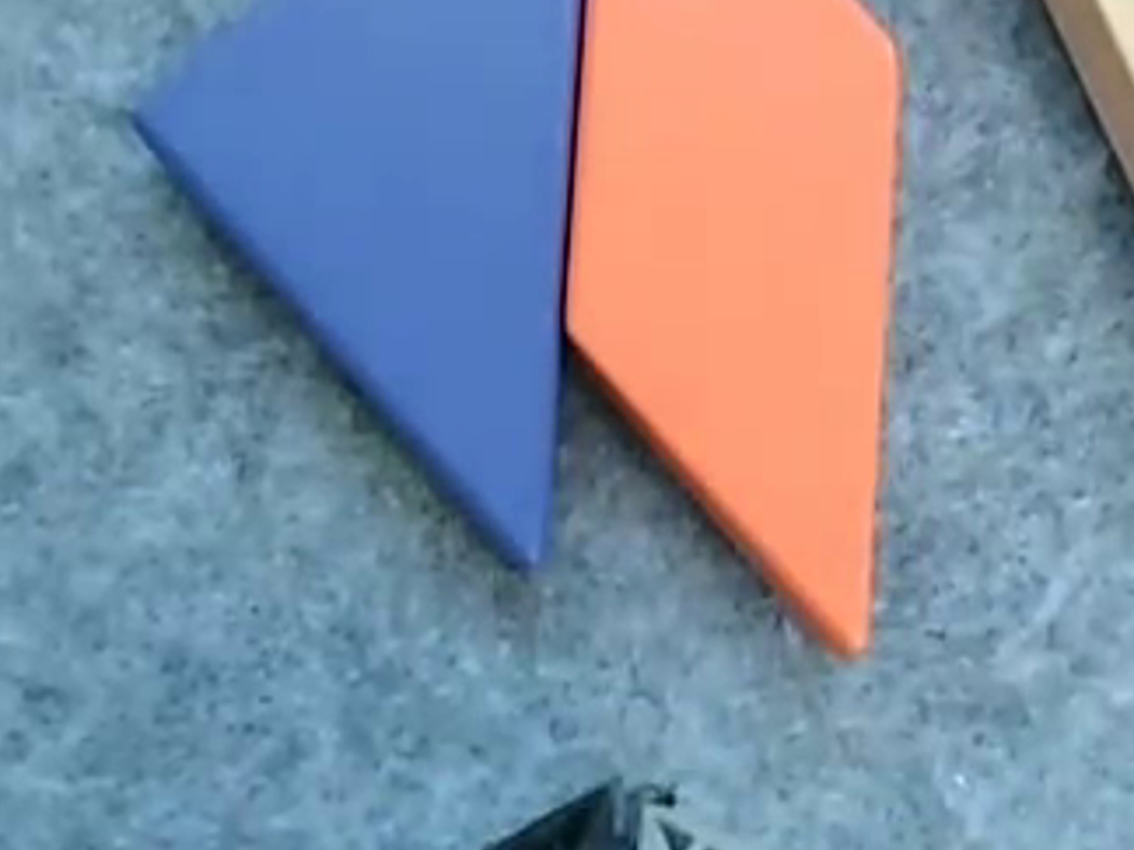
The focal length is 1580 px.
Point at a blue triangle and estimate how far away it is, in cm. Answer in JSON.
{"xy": [376, 127], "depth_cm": 12.0}
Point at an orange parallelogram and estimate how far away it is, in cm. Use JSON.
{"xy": [743, 82], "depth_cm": 12.2}
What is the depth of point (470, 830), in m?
0.13
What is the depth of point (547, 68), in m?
0.12
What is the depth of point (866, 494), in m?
0.12
